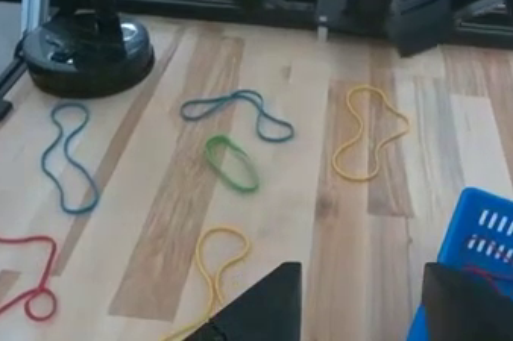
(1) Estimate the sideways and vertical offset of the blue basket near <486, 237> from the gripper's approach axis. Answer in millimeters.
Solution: You'd move 116mm right and 105mm down.
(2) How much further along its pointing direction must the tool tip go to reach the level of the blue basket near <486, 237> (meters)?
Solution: Roughly 0.242m ahead of the tips.
